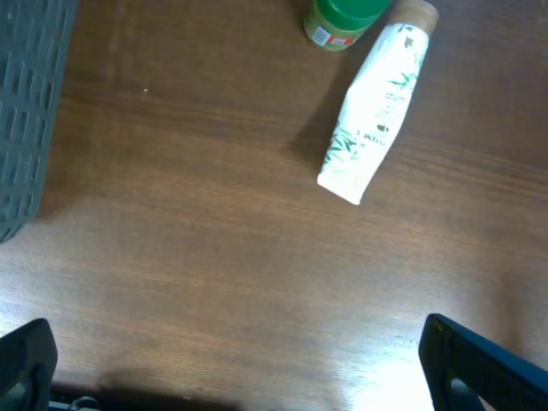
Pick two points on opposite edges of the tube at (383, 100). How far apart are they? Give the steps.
Actual span ≈ 6.3 cm
Endpoints: (350, 87), (406, 109)
Span in pixels = √((406 - 350)² + (109 - 87)²) = 60 px
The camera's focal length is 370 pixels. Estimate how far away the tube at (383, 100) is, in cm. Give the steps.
Depth = focal length · actual span / span in pixels = 370 · 6.3 / 60 = 38.9 cm
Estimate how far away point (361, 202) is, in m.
0.428
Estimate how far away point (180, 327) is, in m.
0.427
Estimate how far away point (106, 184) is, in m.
0.416
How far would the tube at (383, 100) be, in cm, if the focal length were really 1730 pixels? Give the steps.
Depth = focal length · actual span / span in pixels = 1730 · 6.3 / 60 = 181.7 cm
